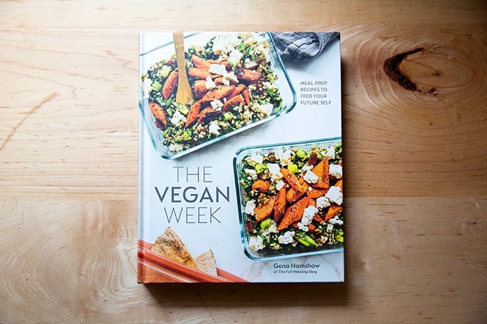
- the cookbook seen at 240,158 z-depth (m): 0.653
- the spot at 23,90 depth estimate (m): 0.670
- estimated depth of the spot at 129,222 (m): 0.661
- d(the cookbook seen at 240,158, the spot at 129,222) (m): 0.126
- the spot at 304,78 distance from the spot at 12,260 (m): 0.336
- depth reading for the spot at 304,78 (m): 0.658
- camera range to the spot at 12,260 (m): 0.662
